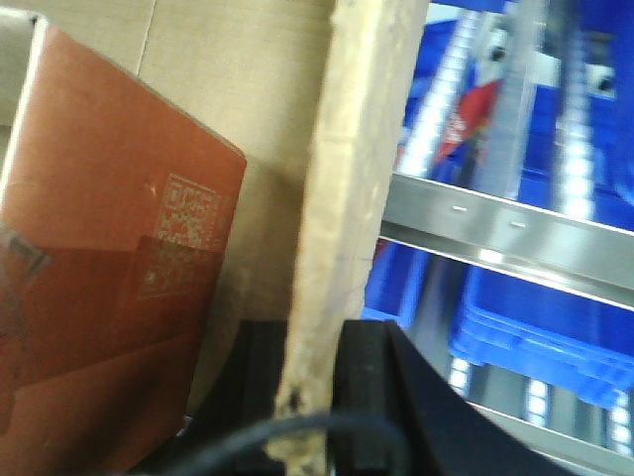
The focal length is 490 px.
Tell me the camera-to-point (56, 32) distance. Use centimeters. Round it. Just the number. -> 11
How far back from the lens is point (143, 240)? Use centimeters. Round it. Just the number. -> 16
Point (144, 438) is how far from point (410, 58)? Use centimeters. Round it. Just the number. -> 17
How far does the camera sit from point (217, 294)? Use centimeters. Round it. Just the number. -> 27
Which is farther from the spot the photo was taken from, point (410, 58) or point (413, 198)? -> point (413, 198)
